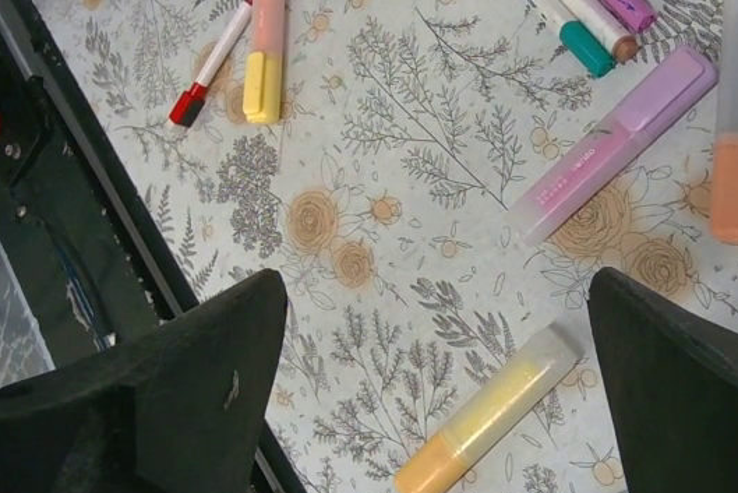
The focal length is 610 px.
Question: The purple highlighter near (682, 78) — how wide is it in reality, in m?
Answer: The purple highlighter near (682, 78): about 0.023 m.

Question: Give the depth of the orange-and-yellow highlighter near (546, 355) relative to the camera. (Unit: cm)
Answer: The orange-and-yellow highlighter near (546, 355) sits about 29.3 cm away.

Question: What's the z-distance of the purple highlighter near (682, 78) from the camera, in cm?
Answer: I'd say 26.6 cm.

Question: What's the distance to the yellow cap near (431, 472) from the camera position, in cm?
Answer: Roughly 30.4 cm from the viewpoint.

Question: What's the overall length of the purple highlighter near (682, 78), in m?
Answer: Roughly 0.116 m at its longest.

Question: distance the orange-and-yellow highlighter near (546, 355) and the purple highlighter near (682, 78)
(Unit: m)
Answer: About 0.143 m, straight-line.

